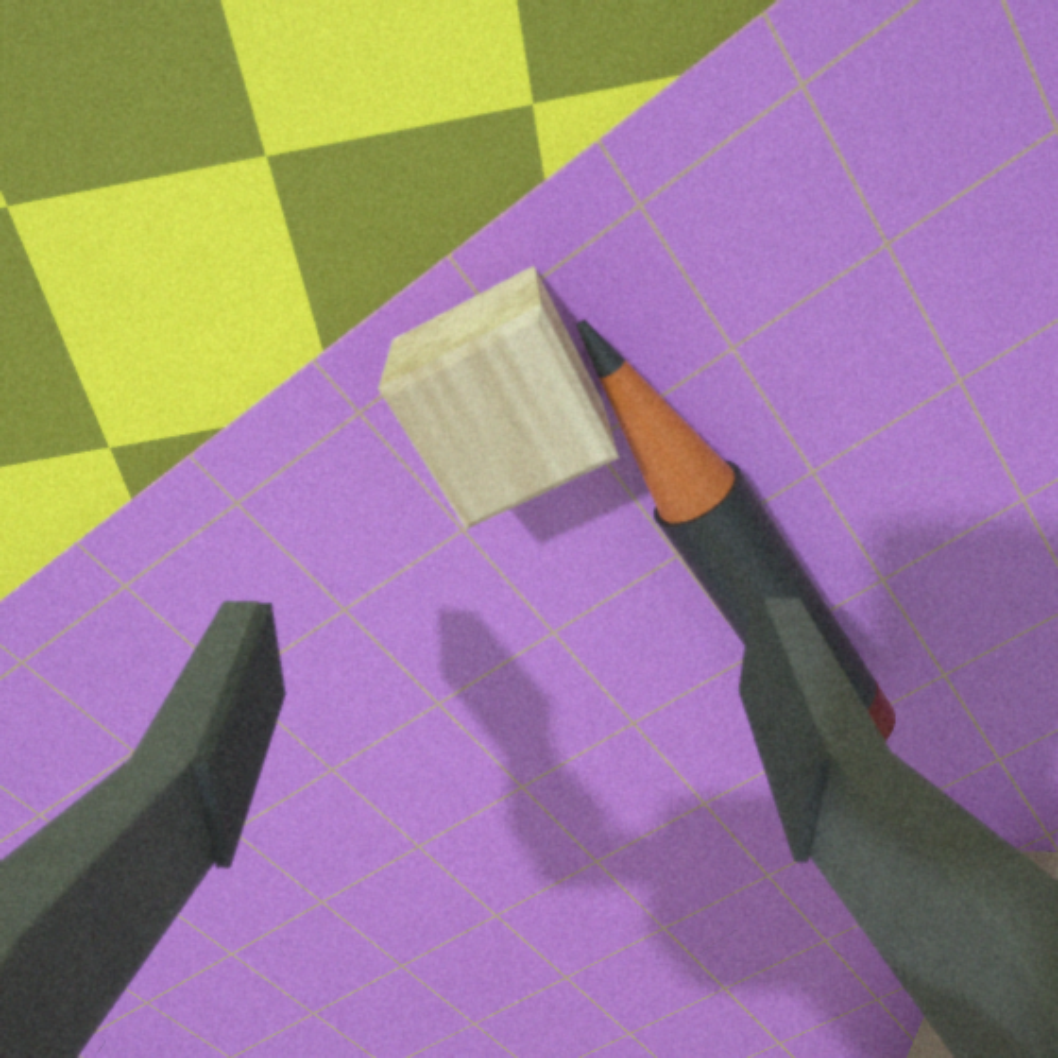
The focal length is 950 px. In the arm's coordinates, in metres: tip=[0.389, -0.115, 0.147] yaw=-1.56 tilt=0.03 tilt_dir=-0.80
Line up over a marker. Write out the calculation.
Marker: pixel (718, 518)
Spot straight below the gripper: (507, 487)
Error right in the picture ≈ 0.033 m
Error up in the picture ≈ 0.002 m
Picture right, in the arm's axes = (cos(yaw), sin(yaw)) = (cos(-1.56), sin(-1.56)) = (0.011, -1.000)
Picture up, in the arm's axes = (-sin(yaw), cos(yaw)) = (1.000, 0.011)
Move = error right × picture right + error up × picture up = 0.033 × (0.011, -1.000) + 0.002 × (1.000, 0.011) = (0.002, -0.033) m
Target = tip + move = (0.389, -0.115) + (0.002, -0.033) = (0.391, -0.148) m
Length of the move = √(0.002² + (-0.033)²) = 0.033 m
Lined up already (within 0.02 m)? 0.033 ≥ 0.02, so no
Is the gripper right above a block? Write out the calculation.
Block: pixel (497, 399)
Spot straight below the gripper: (507, 487)
Error right in the picture ≈ -0.002 m
Error up in the picture ≈ 0.025 m
Picture right, in the arm's axes = (cos(yaw), sin(yaw)) = (cos(-1.56), sin(-1.56)) = (0.011, -1.000)
Picture up, in the arm's axes = (-sin(yaw), cos(yaw)) = (1.000, 0.011)
Move = error right × picture right + error up × picture up = -0.002 × (0.011, -1.000) + 0.025 × (1.000, 0.011) = (0.025, 0.002) m
Target = tip + move = (0.389, -0.115) + (0.025, 0.002) = (0.414, -0.113) m
Length of the move = √(0.025² + 0.002²) = 0.025 m
Lined up (within 0.02 m)? 0.025 ≥ 0.02, so no
